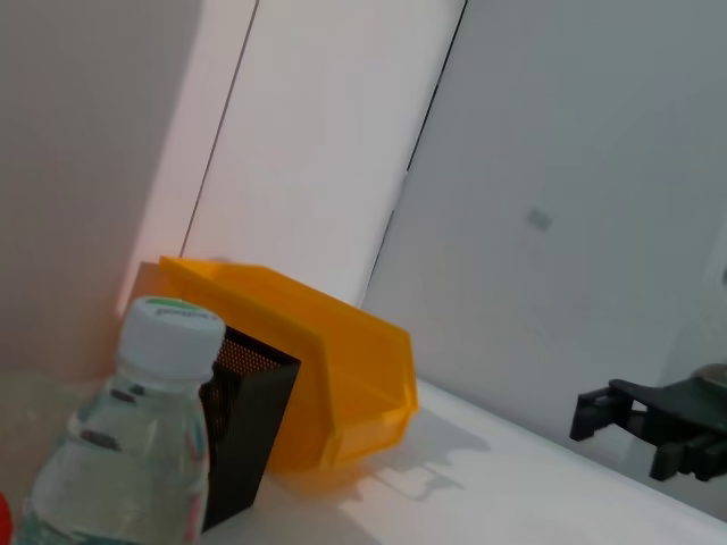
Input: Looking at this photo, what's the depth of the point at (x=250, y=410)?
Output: 40.1 cm
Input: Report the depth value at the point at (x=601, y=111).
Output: 86.2 cm
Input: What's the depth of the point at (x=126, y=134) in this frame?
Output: 53.3 cm
